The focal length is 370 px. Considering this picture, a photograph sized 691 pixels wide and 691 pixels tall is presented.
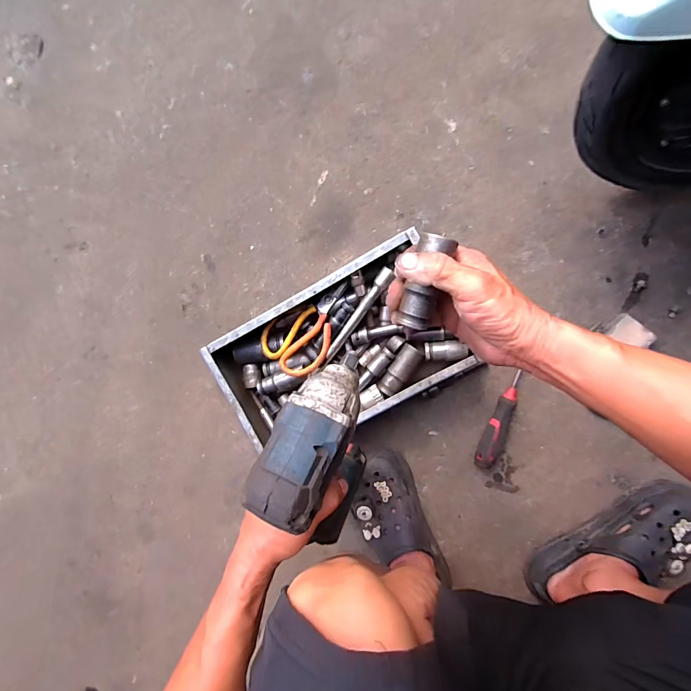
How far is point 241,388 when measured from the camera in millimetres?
582

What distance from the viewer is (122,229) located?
61.3 cm

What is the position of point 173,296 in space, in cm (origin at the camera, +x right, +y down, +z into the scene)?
(-28.3, -8.1, 61.4)

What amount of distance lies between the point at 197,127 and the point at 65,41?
25.1cm

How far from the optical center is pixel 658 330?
0.537 m

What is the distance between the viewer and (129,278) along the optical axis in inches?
24.45

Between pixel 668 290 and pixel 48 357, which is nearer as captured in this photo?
pixel 668 290

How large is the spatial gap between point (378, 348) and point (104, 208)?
1.649 feet

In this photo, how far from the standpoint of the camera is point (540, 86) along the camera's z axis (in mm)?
530

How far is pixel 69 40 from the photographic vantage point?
1.922ft

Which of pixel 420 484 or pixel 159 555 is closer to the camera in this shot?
pixel 420 484

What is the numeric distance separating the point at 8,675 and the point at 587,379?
1.125 metres

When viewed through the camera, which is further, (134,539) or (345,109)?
(134,539)

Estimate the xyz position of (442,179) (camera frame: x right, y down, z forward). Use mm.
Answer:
(143, -245, 554)

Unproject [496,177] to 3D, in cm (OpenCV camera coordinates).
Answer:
(21.9, -24.4, 54.5)

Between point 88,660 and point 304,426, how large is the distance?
81.4 centimetres

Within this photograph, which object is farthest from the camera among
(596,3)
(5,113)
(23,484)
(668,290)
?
(23,484)

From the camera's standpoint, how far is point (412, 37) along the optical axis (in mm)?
531

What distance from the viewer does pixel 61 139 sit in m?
0.603

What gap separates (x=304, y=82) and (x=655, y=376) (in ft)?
1.892

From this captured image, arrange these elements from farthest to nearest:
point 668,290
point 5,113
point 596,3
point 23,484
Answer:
1. point 23,484
2. point 5,113
3. point 668,290
4. point 596,3

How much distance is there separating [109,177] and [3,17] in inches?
11.75

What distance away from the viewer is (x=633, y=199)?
0.521 m
